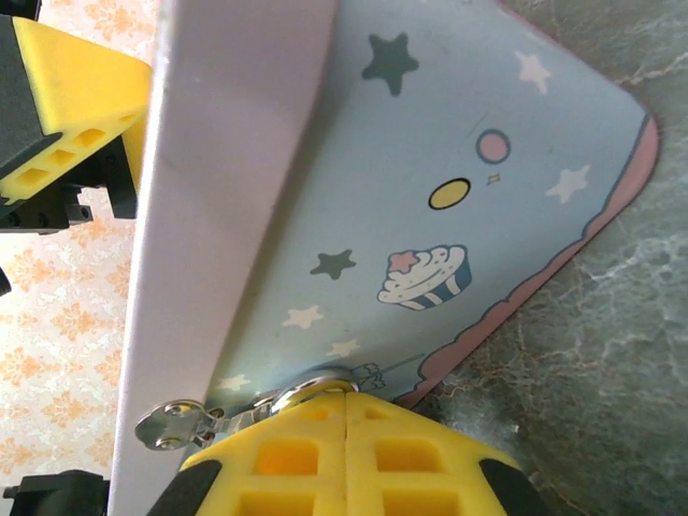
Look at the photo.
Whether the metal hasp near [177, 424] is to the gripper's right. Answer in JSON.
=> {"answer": false}
